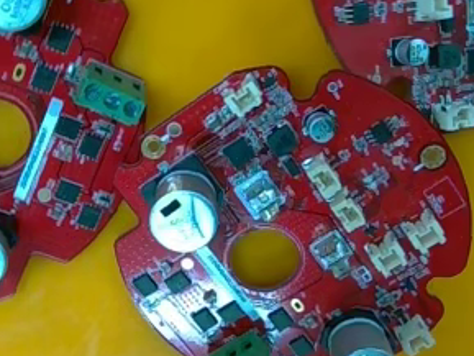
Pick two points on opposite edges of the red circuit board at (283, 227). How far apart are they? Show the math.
Real size ≈ 9.1 cm
Edge pixels: (127, 284), (457, 165)
Apparent size = √((457 - 127)² + (284 - 165)²) = 351 px
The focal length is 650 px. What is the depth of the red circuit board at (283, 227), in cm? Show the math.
Distance = focal length × real size / apparent size = 650 × 9.1 / 351 = 16.9 cm
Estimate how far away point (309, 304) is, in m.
0.176
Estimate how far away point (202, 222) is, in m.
0.150
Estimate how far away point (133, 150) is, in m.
0.168
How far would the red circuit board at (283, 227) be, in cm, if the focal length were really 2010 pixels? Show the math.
Distance = focal length × real size / apparent size = 2010 × 9.1 / 351 = 52.1 cm
